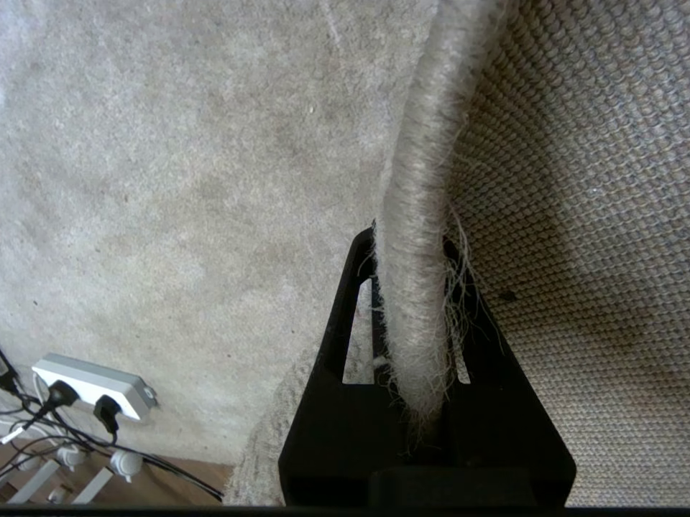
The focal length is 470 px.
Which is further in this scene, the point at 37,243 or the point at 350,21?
the point at 37,243

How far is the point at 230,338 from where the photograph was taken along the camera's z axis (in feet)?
1.52

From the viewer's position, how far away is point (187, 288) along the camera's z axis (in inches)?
17.48

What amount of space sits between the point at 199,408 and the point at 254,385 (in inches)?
5.46

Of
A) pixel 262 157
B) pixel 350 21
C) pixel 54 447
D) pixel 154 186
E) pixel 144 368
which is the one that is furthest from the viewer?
pixel 54 447

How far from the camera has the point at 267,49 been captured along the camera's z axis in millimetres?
269

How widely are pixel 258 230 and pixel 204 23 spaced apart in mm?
144

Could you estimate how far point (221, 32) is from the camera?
275mm

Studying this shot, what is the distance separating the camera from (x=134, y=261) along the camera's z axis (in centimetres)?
45.4

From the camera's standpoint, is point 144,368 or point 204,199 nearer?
point 204,199

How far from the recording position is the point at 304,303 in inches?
15.19

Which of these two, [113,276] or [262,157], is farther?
[113,276]

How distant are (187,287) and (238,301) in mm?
57

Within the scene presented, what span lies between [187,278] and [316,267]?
0.485 feet

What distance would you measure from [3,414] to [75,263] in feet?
2.18

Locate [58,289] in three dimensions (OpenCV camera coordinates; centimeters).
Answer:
(-33.7, 3.6, 55.6)

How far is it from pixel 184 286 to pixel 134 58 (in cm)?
20.7

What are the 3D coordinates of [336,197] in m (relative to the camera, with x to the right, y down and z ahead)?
(-0.005, -0.040, 0.308)

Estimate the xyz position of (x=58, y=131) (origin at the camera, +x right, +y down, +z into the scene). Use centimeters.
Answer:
(-23.4, -10.4, 38.6)

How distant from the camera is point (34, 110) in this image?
1.265ft

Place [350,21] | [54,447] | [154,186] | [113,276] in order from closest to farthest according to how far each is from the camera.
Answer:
[350,21] → [154,186] → [113,276] → [54,447]

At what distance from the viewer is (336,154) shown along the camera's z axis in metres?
0.29

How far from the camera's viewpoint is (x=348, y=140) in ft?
0.92
